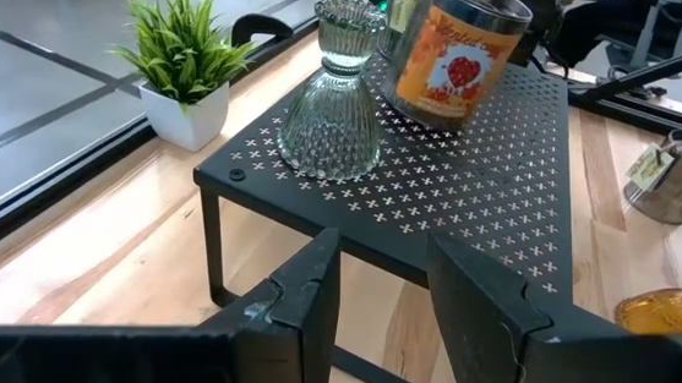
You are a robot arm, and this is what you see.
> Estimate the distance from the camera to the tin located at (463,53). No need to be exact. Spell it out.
ten inches
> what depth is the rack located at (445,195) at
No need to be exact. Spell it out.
ten inches
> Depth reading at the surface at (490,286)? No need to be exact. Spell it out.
three inches
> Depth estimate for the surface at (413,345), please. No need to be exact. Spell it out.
thirteen inches
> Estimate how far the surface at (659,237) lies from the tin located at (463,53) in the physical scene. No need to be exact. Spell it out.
sixteen inches
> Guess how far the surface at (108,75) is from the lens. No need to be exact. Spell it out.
eighty-three inches
